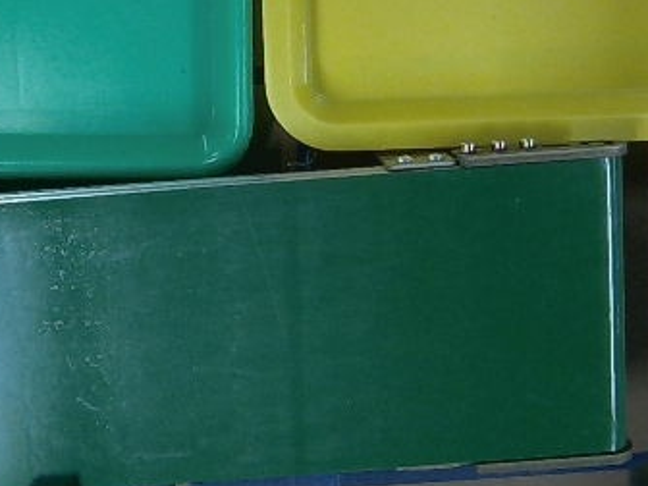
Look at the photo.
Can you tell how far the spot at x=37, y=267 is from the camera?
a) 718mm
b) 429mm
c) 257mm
b)

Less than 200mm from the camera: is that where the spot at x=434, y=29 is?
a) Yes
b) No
b)

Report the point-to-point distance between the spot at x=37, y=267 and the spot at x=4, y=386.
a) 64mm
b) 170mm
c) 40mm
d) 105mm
a)

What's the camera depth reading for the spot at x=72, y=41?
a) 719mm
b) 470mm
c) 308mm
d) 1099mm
b)

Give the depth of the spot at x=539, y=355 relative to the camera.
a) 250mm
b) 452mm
b)

